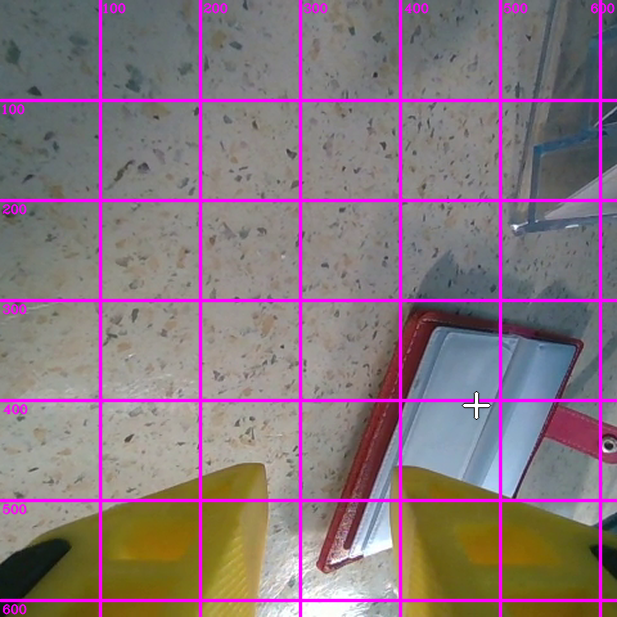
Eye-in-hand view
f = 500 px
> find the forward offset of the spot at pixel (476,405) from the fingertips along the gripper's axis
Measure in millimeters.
Along the gripper's pointing direction, the spot at pixel (476,405) lies ahead of the fingertips by 97 mm.
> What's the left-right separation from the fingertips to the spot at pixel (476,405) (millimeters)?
Relative to the jaws, the side-to-side position of the spot at pixel (476,405) is 60 mm to the right.
